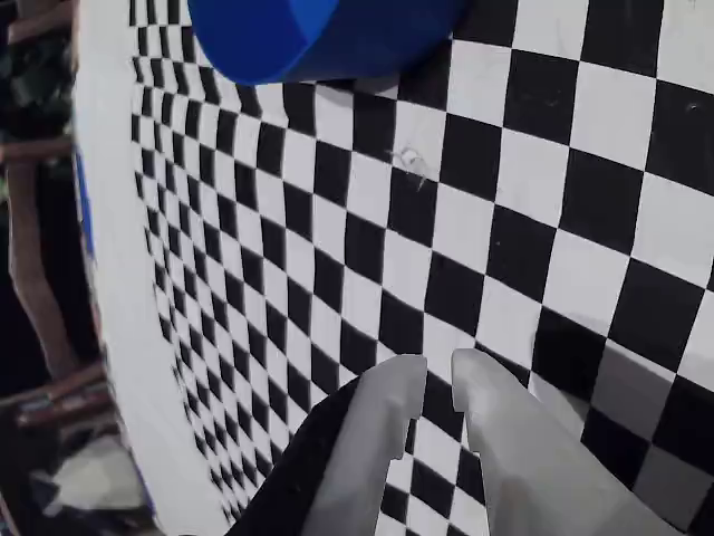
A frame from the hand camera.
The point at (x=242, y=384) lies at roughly 31.4 centimetres from the camera.
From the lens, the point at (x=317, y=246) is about 22.1 centimetres away.
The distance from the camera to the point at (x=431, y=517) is 21.1 centimetres.
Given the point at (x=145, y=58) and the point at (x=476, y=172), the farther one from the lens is the point at (x=145, y=58).
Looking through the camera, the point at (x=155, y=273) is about 39.0 centimetres away.
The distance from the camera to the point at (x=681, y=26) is 10.3 centimetres.
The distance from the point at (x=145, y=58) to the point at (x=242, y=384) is 20.3 centimetres.
